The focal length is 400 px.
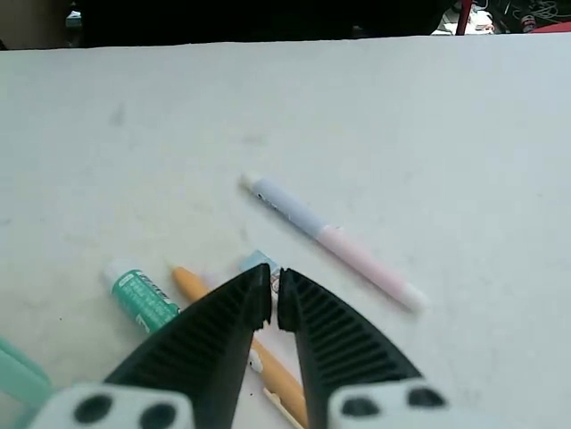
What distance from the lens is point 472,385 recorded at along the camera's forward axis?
0.645 feet

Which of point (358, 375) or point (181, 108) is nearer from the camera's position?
point (358, 375)

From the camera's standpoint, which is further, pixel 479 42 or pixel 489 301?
pixel 479 42

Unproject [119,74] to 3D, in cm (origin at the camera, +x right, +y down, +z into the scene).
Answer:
(-13.7, -11.1, 32.0)

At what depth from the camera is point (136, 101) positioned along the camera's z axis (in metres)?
0.30

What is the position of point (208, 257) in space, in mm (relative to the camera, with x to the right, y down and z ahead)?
(-49, 25, 234)

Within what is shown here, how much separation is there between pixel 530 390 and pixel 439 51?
276mm

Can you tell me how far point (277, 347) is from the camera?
20.3 cm

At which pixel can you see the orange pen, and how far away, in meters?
[191,282], 0.217 meters

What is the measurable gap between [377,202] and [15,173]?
0.23 meters

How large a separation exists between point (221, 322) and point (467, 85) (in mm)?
302

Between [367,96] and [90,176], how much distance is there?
8.25 inches

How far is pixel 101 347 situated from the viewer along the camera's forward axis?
20.4 cm

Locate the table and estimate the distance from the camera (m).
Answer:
[402,134], 0.294 m

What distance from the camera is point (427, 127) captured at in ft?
0.98

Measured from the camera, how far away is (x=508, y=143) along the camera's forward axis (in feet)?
0.95

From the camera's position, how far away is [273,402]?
0.19 metres

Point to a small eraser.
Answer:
(259, 259)

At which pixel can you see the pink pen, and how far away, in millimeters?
(330, 240), 238 millimeters

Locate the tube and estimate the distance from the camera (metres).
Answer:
(137,298), 0.204 metres

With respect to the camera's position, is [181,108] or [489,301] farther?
[181,108]

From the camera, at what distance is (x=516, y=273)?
0.760 ft
